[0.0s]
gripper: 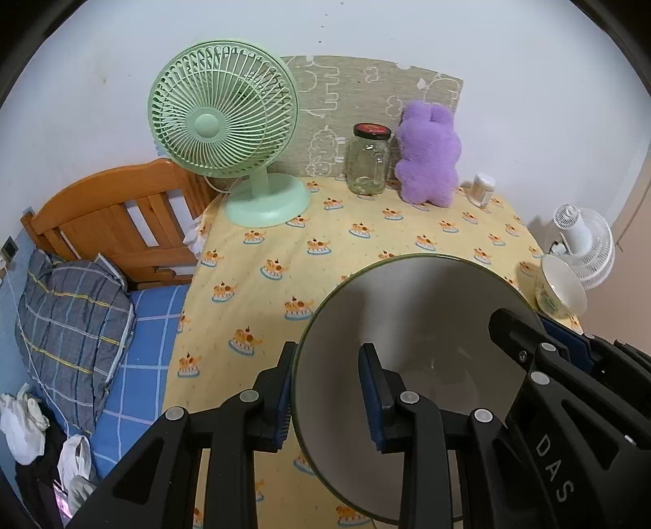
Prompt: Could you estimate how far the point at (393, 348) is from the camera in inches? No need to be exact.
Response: I'd say 5 inches.

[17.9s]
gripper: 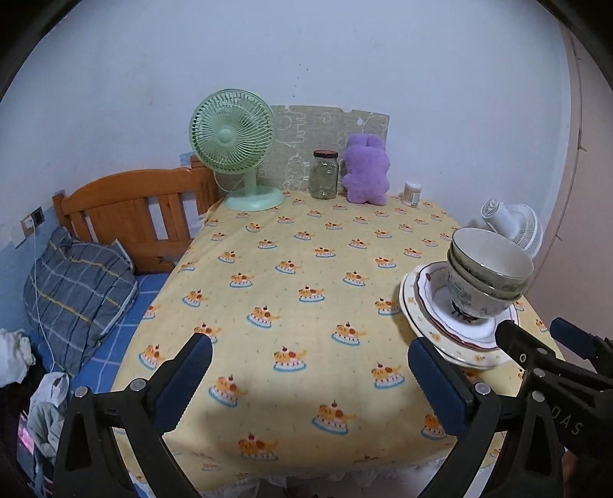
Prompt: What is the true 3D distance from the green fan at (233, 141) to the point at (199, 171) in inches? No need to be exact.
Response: Best guess: 11 inches.

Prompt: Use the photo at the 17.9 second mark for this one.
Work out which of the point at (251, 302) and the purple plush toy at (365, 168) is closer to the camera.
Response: the point at (251, 302)

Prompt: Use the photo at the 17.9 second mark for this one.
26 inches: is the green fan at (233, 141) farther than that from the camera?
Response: no

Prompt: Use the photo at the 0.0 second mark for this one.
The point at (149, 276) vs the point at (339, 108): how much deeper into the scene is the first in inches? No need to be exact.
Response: About 13 inches further away.

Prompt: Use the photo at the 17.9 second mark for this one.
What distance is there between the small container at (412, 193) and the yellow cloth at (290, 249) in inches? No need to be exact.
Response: roughly 18 inches

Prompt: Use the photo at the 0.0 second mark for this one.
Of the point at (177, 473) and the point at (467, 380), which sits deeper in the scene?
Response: The point at (467, 380) is farther.

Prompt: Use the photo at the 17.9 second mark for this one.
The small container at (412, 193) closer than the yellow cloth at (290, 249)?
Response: no

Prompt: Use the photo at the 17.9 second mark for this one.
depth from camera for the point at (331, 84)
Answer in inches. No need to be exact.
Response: Approximately 21 inches.

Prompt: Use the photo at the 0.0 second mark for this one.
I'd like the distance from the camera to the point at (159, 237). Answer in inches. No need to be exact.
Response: I'd estimate 24 inches.

